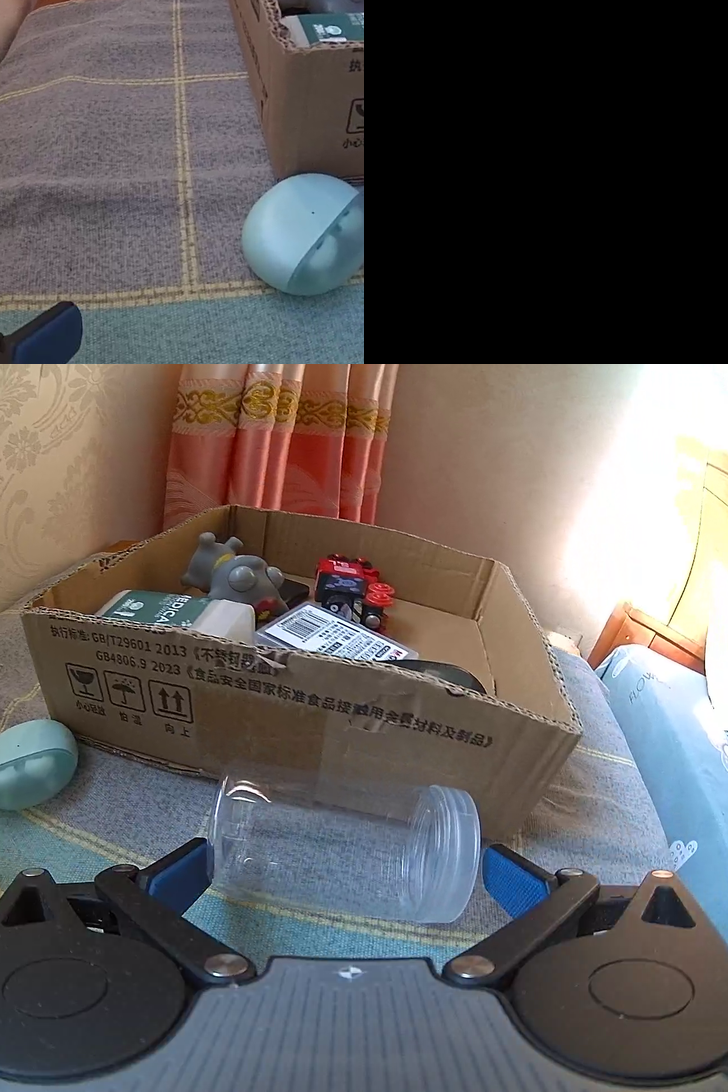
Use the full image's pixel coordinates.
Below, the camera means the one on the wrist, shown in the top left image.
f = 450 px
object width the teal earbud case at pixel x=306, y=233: 2.0 in.
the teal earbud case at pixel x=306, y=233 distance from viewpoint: 6.8 in.
